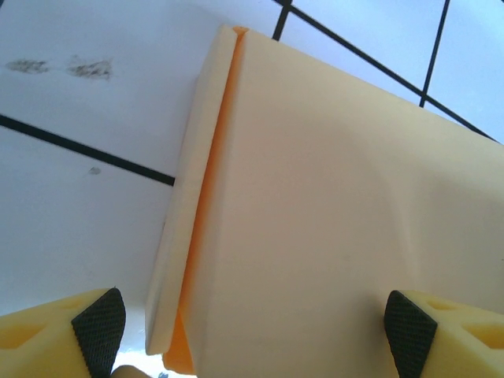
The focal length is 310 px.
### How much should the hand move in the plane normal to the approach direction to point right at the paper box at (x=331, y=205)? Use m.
Right 0.026 meters / up 0.021 meters

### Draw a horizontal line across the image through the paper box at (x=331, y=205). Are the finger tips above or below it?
Below

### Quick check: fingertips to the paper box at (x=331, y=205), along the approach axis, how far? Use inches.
0.9 inches

